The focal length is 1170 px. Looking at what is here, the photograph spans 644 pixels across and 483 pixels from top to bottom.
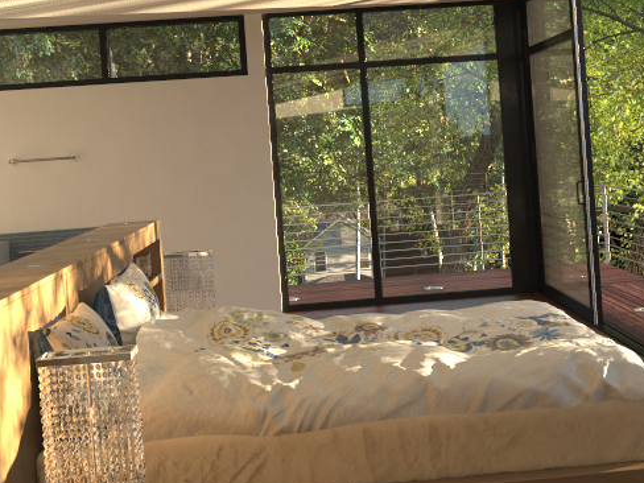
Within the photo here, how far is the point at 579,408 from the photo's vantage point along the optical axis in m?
3.78

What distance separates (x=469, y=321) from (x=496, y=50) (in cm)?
535

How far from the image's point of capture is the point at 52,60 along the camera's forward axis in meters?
9.58

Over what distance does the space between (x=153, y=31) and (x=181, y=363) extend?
5.91 m

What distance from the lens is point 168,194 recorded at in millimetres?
9599

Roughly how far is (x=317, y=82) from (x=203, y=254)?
386cm

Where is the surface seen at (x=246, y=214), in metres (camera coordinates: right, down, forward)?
(-0.62, -0.23, 9.62)

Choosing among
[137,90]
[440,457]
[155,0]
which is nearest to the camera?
[440,457]

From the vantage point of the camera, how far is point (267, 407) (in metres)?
3.78

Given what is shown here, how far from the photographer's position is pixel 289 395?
3.83 m

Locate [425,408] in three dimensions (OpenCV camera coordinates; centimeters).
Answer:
(34, 54, 381)

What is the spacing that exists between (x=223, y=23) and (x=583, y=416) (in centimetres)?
647

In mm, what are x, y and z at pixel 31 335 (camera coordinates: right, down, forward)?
(-924, 296, 3820)

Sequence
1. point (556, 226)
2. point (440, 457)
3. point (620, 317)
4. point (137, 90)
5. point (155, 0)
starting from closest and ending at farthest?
point (440, 457) < point (155, 0) < point (620, 317) < point (556, 226) < point (137, 90)

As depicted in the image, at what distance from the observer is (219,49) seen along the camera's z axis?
9592 millimetres

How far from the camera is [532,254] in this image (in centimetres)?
979

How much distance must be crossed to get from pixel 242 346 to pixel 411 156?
565 centimetres

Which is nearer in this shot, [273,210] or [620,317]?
[620,317]

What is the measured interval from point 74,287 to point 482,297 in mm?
5690

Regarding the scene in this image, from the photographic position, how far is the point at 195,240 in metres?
9.63

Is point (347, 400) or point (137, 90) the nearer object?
point (347, 400)

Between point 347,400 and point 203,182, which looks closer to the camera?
point 347,400

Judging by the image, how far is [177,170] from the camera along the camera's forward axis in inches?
377
